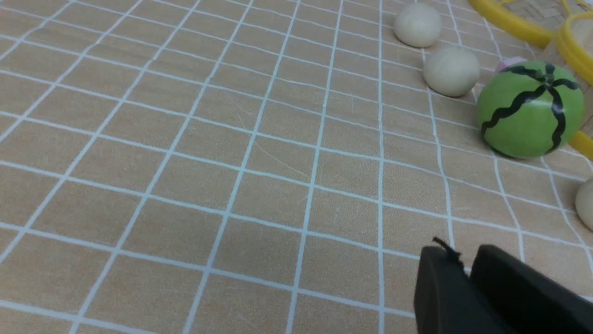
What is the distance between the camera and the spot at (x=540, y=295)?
9.1 centimeters
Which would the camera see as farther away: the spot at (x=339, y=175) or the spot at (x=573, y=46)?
The spot at (x=573, y=46)
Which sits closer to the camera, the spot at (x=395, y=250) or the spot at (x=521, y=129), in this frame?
The spot at (x=395, y=250)
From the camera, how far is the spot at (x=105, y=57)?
33.7 centimeters
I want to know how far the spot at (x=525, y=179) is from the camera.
33.8 centimeters
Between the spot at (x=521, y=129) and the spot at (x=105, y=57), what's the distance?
32.9 centimeters
